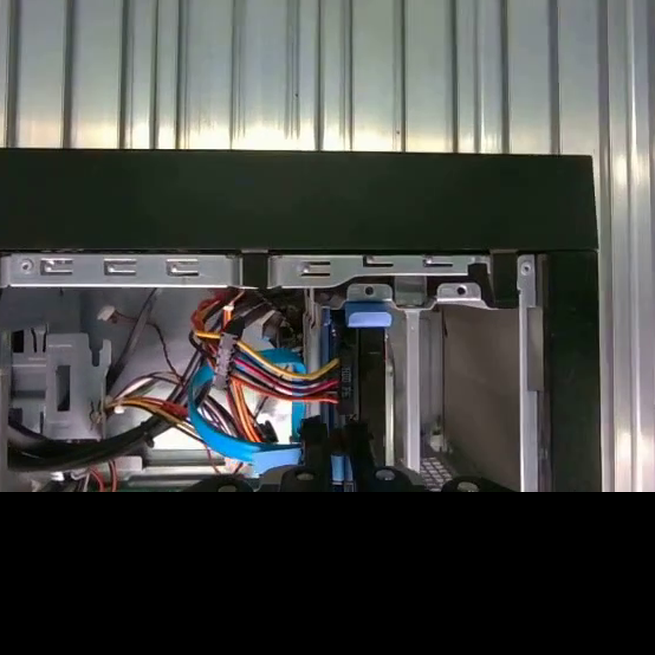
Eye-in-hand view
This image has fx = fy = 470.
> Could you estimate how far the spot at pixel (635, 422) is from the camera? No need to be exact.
35 cm
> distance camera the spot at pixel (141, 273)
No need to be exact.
16 cm
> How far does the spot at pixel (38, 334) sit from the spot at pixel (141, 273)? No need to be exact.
20 cm
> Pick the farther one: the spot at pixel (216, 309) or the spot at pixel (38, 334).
the spot at pixel (38, 334)
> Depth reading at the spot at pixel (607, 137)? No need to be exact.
37 cm
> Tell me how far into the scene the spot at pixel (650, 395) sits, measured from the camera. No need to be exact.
36 cm
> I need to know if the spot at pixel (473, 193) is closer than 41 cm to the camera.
yep
